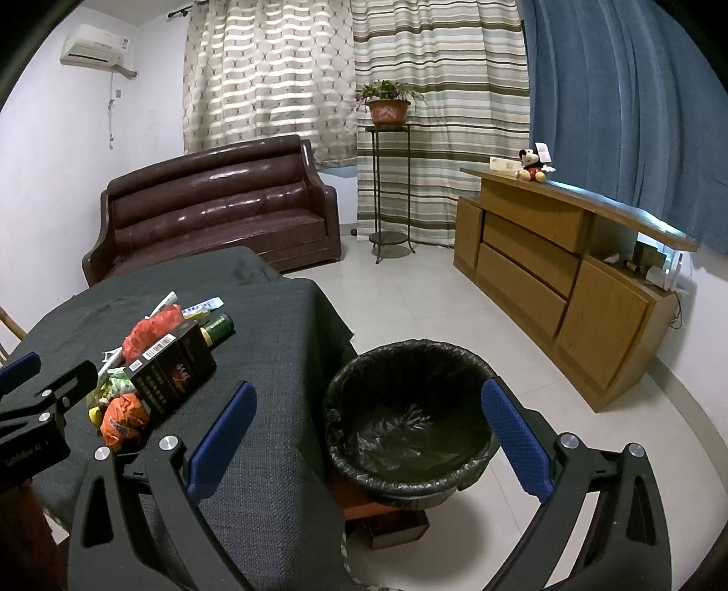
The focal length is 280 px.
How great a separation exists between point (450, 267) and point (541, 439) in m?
1.828

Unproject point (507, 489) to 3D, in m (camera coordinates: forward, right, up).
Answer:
(0.562, 0.375, -0.495)

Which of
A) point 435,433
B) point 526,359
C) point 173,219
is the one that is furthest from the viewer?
point 173,219

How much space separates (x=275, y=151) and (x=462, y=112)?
144.3cm

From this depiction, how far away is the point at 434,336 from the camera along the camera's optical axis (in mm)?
1207

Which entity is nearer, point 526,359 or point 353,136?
point 526,359

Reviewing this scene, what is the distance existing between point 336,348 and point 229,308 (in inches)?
7.03

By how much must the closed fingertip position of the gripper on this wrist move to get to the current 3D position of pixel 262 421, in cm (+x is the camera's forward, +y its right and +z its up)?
(6.3, -8.3, -5.3)

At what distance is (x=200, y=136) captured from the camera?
173.6 centimetres

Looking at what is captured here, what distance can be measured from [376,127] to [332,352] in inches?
65.05

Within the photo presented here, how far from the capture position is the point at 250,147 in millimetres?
1803

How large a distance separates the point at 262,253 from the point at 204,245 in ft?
1.282

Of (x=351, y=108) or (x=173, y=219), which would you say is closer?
(x=173, y=219)

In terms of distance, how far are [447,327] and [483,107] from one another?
1.493m

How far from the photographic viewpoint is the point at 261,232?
1.625 meters

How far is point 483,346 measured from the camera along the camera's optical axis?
111.4 cm

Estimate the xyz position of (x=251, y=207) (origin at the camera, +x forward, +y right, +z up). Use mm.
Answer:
(1881, -878, 740)

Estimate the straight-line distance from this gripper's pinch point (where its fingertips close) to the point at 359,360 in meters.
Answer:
0.277

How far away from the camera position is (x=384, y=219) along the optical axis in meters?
2.126

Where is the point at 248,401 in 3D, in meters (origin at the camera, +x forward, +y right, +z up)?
(0.094, -0.045, -0.036)

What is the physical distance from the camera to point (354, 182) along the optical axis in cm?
220.8

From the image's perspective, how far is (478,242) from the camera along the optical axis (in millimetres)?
1417

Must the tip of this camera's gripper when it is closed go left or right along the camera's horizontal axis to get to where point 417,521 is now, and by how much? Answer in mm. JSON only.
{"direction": "right", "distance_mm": 95}

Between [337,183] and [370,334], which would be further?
[337,183]

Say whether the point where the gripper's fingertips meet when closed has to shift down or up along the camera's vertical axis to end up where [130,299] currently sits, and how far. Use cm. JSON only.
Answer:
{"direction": "up", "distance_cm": 4.8}

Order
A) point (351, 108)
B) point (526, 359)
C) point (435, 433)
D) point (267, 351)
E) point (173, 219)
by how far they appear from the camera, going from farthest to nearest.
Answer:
1. point (351, 108)
2. point (173, 219)
3. point (526, 359)
4. point (435, 433)
5. point (267, 351)

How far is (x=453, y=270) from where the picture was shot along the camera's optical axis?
1.751 metres
